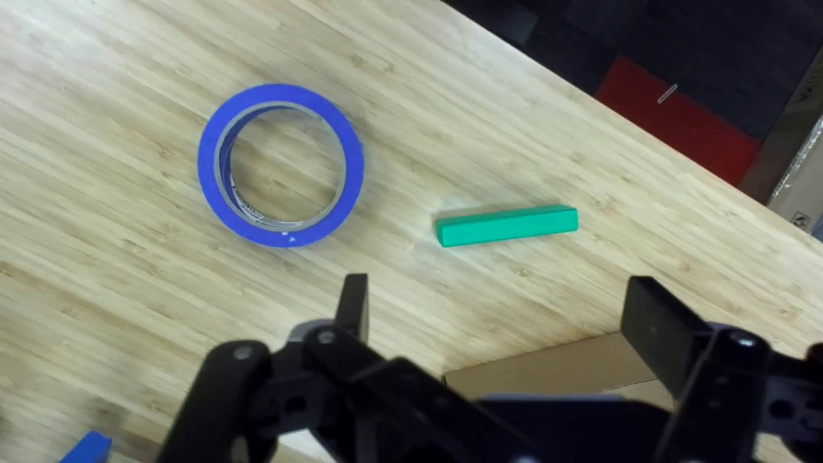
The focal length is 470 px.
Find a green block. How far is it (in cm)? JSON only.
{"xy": [507, 226], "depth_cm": 30.6}
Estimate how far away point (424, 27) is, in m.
0.305
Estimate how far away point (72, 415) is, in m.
0.343
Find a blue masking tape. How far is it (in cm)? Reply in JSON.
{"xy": [353, 161], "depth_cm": 29.7}
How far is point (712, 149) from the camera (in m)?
1.204
